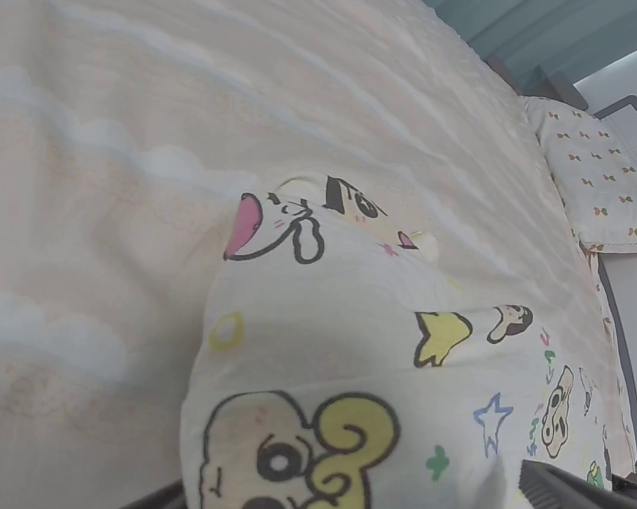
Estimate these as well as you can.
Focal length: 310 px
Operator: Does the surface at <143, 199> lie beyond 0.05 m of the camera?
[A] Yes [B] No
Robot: [A] Yes
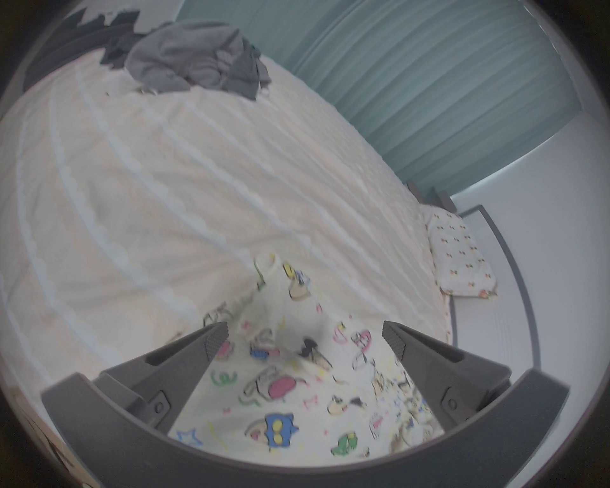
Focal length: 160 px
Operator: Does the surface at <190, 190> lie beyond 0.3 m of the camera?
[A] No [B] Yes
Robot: [A] No
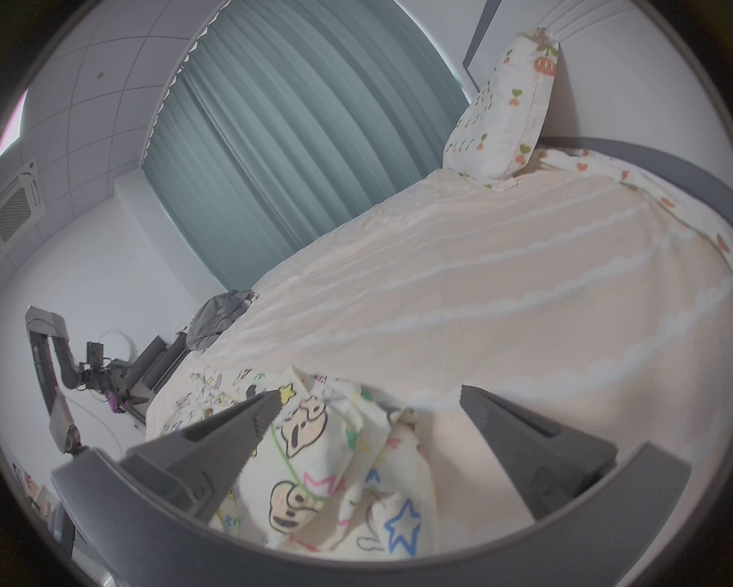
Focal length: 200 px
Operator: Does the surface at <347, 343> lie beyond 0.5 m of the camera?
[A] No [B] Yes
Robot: [A] No
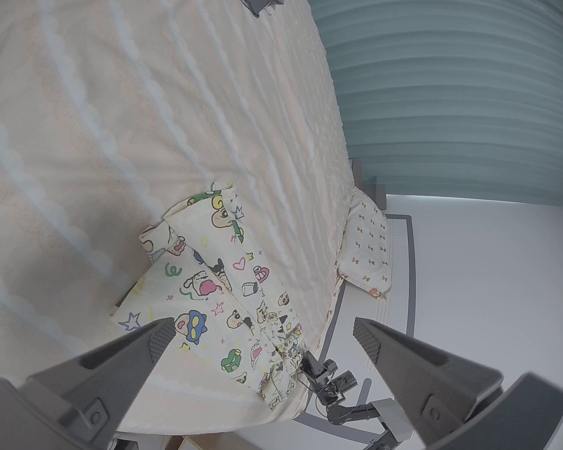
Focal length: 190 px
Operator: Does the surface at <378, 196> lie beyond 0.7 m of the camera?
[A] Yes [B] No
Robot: [A] Yes
